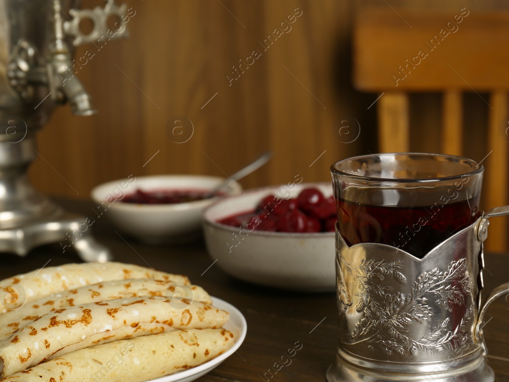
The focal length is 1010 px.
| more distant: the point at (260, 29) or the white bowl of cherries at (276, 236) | point at (260, 29) |
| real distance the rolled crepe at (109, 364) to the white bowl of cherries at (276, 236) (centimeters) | 16.4 |
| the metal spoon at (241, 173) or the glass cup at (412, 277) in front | glass cup |
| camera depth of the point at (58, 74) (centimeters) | 64.5 |
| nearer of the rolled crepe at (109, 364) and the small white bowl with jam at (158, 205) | rolled crepe |
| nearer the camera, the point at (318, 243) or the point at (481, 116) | point at (318, 243) |
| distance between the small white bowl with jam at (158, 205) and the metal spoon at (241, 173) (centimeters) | 8.4 |
